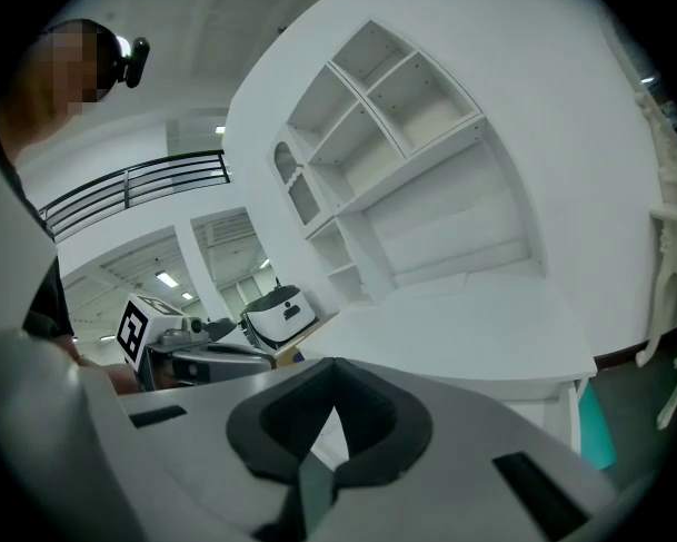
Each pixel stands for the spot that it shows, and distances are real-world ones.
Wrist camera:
dist the spot at (191,191) to the spot at (360,190)?
Answer:
Looks like 237.5 centimeters.
From where this photo was taken, how far away is the spot at (220,356)?
Answer:
Looks like 14.0 centimeters.
distance from camera to the spot at (337,326)?
Answer:
Roughly 82.7 centimeters from the viewpoint.
